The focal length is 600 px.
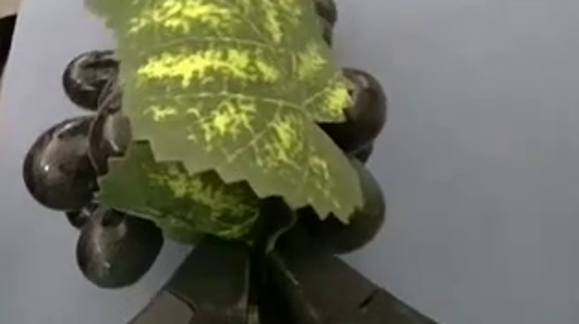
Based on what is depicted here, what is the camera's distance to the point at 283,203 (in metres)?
0.089

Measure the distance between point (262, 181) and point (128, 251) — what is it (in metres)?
0.044

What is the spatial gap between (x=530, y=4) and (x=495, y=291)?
0.094m

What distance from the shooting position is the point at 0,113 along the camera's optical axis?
7.56 inches

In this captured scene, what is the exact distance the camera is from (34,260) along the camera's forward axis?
0.155 metres

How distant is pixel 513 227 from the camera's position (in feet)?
0.479

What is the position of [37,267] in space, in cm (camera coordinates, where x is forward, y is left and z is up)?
(15.4, 6.8, -2.9)

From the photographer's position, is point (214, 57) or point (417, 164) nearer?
point (214, 57)

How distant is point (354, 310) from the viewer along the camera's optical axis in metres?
0.071

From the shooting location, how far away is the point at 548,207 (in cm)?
14.8

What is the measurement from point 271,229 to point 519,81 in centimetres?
10.5

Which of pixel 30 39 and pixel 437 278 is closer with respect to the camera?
pixel 437 278

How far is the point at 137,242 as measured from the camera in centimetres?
11.0

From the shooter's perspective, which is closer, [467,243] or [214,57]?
[214,57]

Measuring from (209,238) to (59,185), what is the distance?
35 millimetres

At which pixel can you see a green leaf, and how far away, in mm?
(231, 57), 82 mm

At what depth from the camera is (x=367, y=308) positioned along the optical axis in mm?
72

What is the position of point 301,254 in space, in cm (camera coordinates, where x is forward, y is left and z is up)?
(8.8, -0.1, -1.3)
